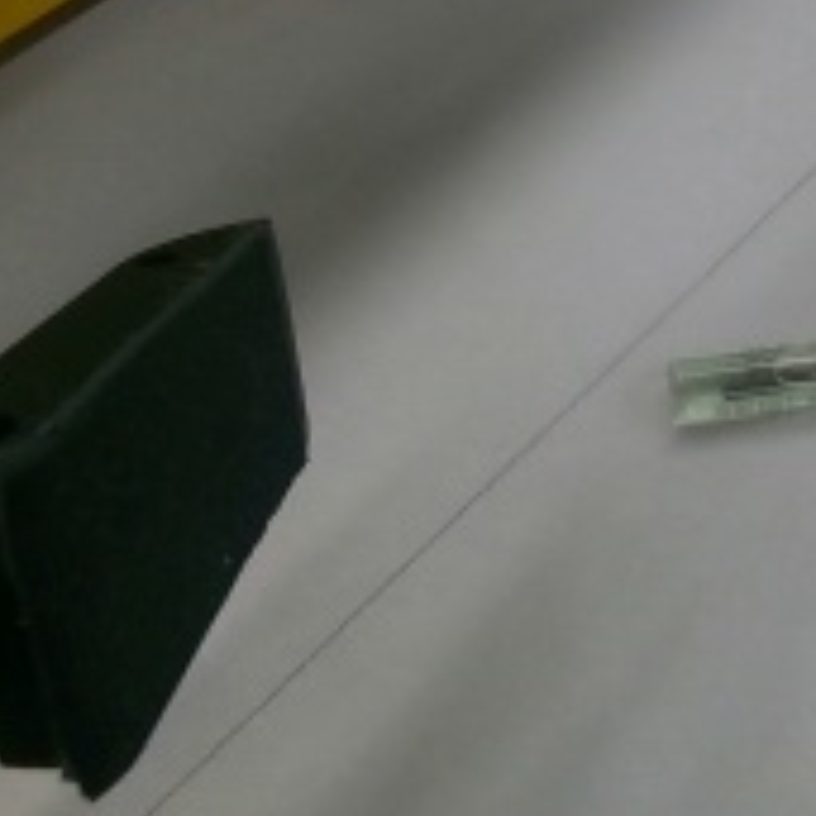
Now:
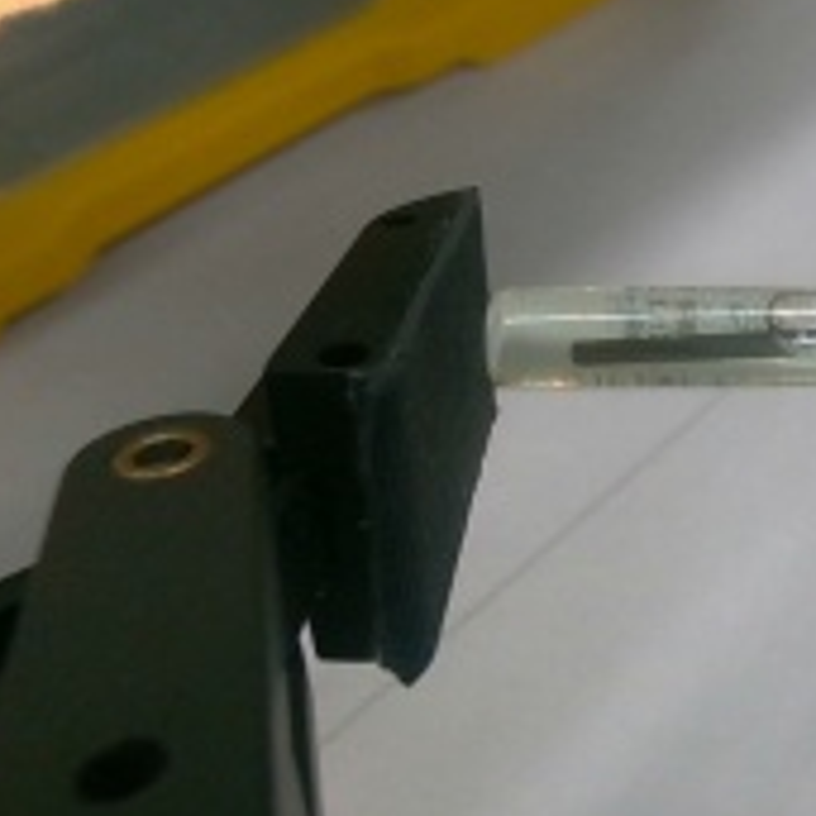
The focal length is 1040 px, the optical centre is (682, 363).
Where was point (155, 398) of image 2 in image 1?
[50, 259]
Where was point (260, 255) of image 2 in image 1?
[176, 72]
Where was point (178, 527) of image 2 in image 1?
on the gripper
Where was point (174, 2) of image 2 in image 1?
out of view
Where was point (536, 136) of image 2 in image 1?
out of view
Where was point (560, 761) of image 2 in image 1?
[586, 697]
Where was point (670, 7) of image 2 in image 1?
out of view
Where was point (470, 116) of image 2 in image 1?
out of view
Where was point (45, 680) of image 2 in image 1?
on the gripper
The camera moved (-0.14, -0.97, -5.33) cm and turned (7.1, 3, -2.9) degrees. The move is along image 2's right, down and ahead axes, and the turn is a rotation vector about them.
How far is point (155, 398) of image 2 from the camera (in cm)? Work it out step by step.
Same point in image 1: (50, 259)
Lens distortion: small
Without the rotation = (50, 259) rotated by (-7.1, -3, 2.9) degrees = (-19, 353)
Disparity in x = -19 - 155 = -174 px
Pixels from centre = -19 - 682 = -701 px
Depth = (focal length * move right - pixels from centre * move ahead) / disparity = (1040 * (-0.14) - (-701) * (-5.33)) / (-174) = (-145.6 - 3736.33) / (-174) = -3881.93 / (-174) = 22.3 cm
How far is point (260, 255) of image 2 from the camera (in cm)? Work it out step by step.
Same point in image 1: (176, 72)
Lens distortion: small
Without the rotation = (176, 72) rotated by (-7.1, -3, 2.9) degrees = (135, 175)
Disparity in x = 135 - 260 = -125 px
Pixels from centre = 135 - 682 = -547 px
Depth = (focal length * move right - pixels from centre * move ahead) / disparity = (1040 * (-0.14) - (-547) * (-5.33)) / (-125) = (-145.6 - 2915.51) / (-125) = -3061.11 / (-125) = 24.5 cm
